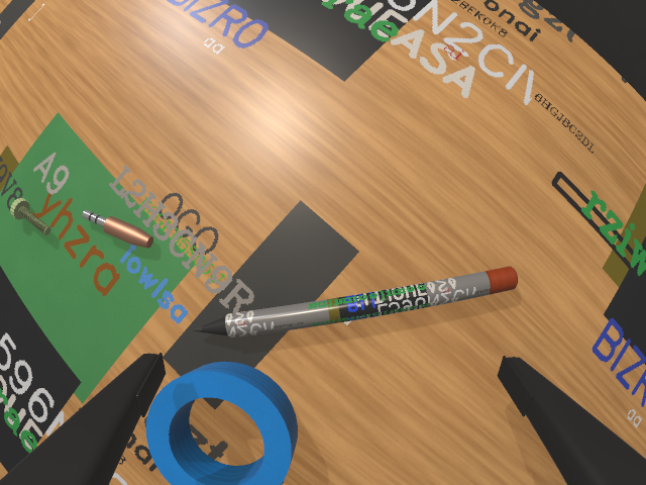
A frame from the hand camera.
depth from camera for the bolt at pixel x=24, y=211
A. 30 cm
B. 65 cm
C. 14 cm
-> C
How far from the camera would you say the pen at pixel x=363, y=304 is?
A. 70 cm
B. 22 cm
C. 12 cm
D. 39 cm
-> C
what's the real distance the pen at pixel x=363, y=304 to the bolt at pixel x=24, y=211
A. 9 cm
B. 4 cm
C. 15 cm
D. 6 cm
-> C
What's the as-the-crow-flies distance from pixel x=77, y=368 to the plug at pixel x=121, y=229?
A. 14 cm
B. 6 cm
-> B
